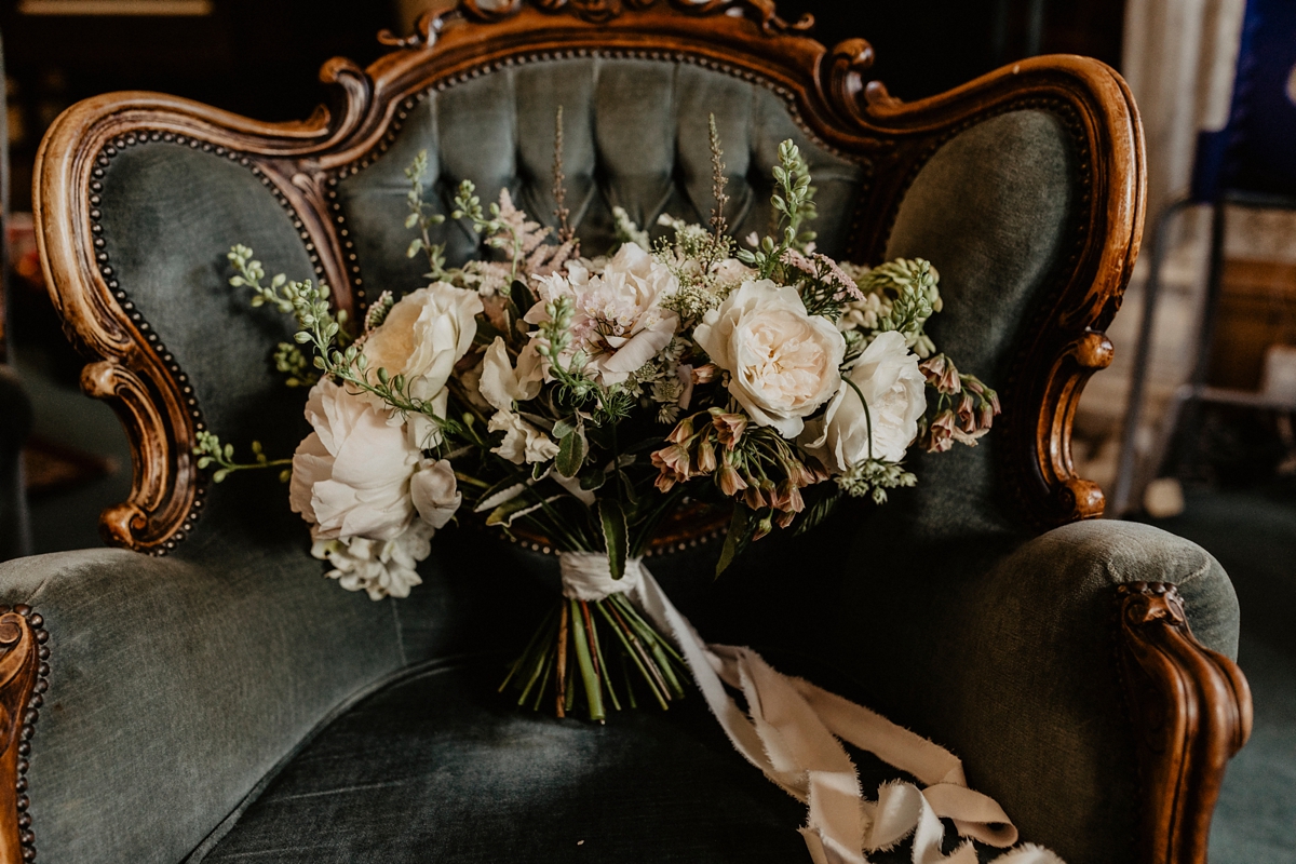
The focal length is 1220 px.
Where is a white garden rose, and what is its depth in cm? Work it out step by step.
Location: (352, 468)
Opposite edges: (326, 378), (367, 537)
Span in the image = √((367 - 326)² + (537 - 378)²) = 164 px
True span ≈ 9.6 cm
Distance from the camera = focal length · true span / span in the image = 1220 · 9.6 / 164 = 71.4 cm
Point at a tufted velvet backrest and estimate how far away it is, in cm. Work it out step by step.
Location: (597, 154)
Opposite edges: (337, 186), (854, 162)
Span in the image = √((854 - 337)² + (186 - 162)²) = 518 px
True span ≈ 39.9 cm
Distance from the camera = focal length · true span / span in the image = 1220 · 39.9 / 518 = 94.0 cm
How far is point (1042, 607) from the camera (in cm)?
71.8
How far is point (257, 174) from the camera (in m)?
0.89
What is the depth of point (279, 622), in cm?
83.1
